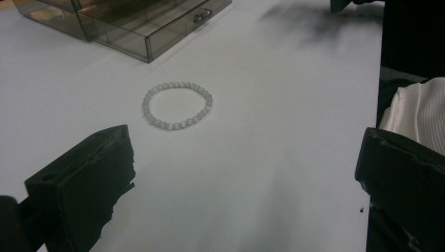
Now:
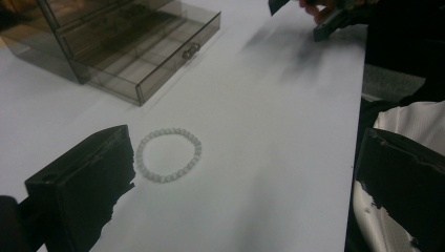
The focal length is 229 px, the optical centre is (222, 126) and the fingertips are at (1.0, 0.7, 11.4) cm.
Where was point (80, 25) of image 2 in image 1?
out of view
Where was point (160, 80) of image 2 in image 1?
[169, 42]
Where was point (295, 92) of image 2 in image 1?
[312, 60]
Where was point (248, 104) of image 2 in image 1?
[262, 67]
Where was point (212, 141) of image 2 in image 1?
[224, 96]
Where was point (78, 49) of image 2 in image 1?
[88, 6]
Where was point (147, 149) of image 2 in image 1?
[154, 99]
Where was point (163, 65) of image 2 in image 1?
[173, 23]
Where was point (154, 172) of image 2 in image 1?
[161, 120]
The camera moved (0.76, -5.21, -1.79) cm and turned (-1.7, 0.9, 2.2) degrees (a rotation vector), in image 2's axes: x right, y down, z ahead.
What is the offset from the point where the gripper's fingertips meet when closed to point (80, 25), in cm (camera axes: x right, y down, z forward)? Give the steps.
Same point in image 1: out of view, so can't triangulate
Estimated depth ≈ 26.3 cm
Right of the camera ≈ -16.6 cm
Down from the camera ≈ -11.7 cm
From the fingertips = (right, down, depth) − fingertips = (-16.6, -11.7, 26.3) − (1.0, 0.7, 11.4) = (-17.6, -12.4, 14.9) cm
Is that point where the fingertips would close? no
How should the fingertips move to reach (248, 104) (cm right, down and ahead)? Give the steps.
Same point in image 1: (262, 67)
Lens distortion: small
Without the rotation = (262, 67) rotated by (1.7, -0.9, -2.2) degrees = (256, 58)
Parallax in y = 58 − 104 = -46 px
Pixels from centre = 58 − 126 = -68 px
Depth = (focal length × move down − pixels from centre × move ahead) / parallax = (229 × (-5.21) − (-68) × (-1.79)) / (-46) = (-1193.09 − 121.72) / (-46) = -1314.81 / (-46) = 28.6 cm
Right of the camera = (x − centre x) × depth / focal length = (248 − 222) × 28.6 / 229 = 3.2 cm
Down from the camera = (y − centre y) × depth / focal length = (104 − 126) × 28.6 / 229 = -2.7 cm
From the fingertips = (right, down, depth) − fingertips = (3.2, -2.7, 28.6) − (1.0, 0.7, 11.4) = (2.2, -3.4, 17.2) cm
Is that point where the fingertips would close? no
